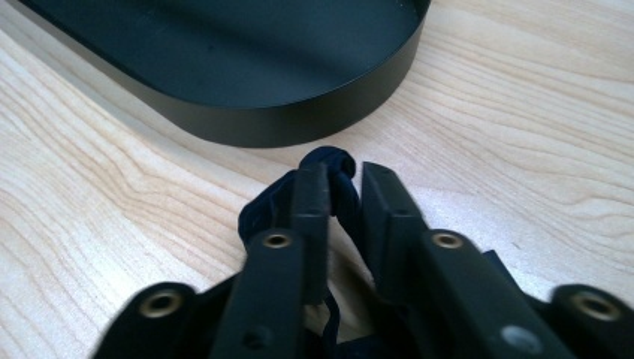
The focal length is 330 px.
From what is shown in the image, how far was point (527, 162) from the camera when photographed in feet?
0.441

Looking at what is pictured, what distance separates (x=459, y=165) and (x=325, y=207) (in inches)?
3.27

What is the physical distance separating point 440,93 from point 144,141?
0.140m

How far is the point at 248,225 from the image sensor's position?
4.27 inches

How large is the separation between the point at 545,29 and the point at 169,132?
0.193 meters

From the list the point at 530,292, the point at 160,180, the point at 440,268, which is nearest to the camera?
the point at 440,268

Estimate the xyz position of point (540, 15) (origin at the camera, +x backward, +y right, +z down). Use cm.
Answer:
(-16.8, 11.7, -8.5)

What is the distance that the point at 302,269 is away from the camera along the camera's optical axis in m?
0.061

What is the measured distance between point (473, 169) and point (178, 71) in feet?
0.485

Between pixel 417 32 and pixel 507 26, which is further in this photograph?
pixel 507 26

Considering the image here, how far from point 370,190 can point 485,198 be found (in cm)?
6.6

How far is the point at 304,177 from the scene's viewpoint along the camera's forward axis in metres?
0.092

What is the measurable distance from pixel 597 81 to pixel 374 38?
105mm

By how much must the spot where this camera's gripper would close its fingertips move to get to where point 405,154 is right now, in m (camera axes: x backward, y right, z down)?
(-0.027, 0.029, -0.017)

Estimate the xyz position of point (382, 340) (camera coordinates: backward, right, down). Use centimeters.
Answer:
(-9.0, 1.8, 4.5)

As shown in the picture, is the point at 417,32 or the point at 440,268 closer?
the point at 440,268

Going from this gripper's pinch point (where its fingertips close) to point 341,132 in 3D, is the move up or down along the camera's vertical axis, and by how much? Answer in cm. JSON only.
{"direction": "up", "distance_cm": 2.8}

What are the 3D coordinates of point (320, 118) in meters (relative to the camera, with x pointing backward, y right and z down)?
(-0.130, 0.002, -0.024)

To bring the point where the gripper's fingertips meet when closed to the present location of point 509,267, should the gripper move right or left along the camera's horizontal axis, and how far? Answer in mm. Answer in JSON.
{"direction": "right", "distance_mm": 62}

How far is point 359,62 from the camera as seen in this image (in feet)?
0.523

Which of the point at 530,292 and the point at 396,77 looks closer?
the point at 530,292

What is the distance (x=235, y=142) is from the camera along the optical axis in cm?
14.2

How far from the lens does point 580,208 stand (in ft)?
0.410

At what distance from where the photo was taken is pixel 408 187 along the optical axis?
5.23 inches

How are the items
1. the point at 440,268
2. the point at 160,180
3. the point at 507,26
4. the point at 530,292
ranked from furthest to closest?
the point at 507,26, the point at 160,180, the point at 530,292, the point at 440,268

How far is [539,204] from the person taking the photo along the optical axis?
127mm

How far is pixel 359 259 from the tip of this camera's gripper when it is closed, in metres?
0.026
